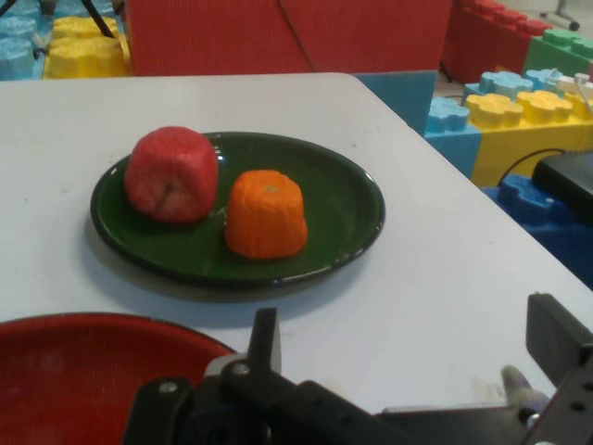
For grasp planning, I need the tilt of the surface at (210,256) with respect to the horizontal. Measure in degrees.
2

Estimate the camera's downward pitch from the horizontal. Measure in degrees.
33

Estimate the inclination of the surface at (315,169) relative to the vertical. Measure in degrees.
45

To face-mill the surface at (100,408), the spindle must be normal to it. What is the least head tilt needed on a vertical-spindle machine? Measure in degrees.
20

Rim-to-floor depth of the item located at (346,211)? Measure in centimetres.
3

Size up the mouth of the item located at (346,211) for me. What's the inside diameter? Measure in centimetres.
21

